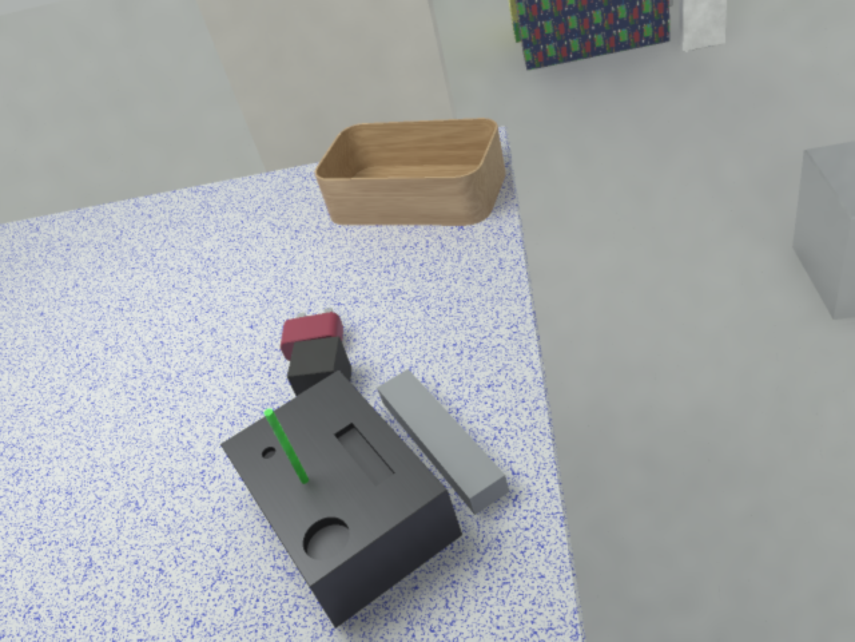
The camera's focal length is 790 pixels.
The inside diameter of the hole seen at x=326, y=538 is 2.6 centimetres.
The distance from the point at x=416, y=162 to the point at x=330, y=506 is 41.5 centimetres.
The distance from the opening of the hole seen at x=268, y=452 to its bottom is 0.5 centimetres.
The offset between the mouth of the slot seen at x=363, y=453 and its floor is 0.5 centimetres.
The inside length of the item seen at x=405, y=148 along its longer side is 15.1 centimetres.
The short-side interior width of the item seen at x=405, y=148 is 9.0 centimetres.
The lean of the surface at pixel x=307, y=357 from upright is 90 degrees.
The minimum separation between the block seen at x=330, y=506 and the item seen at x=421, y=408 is 1.3 centimetres.
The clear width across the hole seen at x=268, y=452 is 0.9 centimetres.
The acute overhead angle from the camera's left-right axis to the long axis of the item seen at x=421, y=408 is 59 degrees.
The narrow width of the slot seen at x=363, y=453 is 1.3 centimetres.
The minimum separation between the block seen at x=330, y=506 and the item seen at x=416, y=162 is 21.2 centimetres.
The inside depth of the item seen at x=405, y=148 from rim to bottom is 4.7 centimetres.
